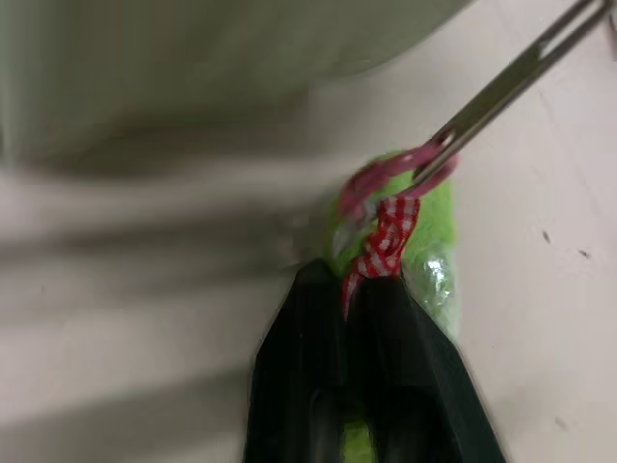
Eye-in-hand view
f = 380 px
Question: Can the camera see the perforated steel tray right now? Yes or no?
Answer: No.

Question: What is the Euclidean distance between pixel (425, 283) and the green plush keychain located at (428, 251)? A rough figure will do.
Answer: 8mm.

